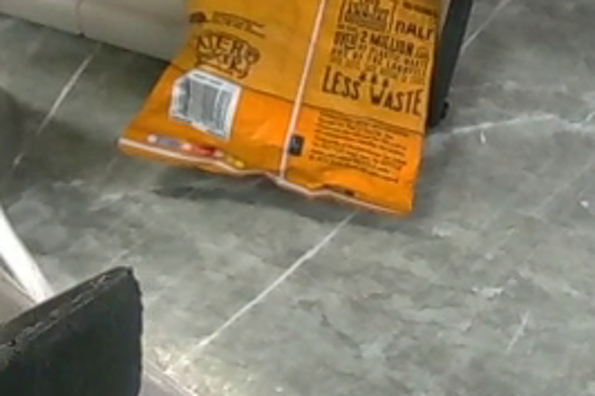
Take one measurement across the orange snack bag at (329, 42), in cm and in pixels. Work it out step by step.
Actual span ~ 14.7 cm
Endpoints: (189, 11), (433, 66)
Span in pixels = sqrt((433 - 189)**2 + (66 - 11)**2) = 250 px
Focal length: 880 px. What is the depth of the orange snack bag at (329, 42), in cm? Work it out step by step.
Distance from the camera = focal length * actual span / span in pixels = 880 * 14.7 / 250 = 51.7 cm
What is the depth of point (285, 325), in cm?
51.2
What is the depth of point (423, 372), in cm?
50.6
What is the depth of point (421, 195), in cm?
55.1
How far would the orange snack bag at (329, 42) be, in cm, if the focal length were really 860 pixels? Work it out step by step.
Distance from the camera = focal length * actual span / span in pixels = 860 * 14.7 / 250 = 50.6 cm
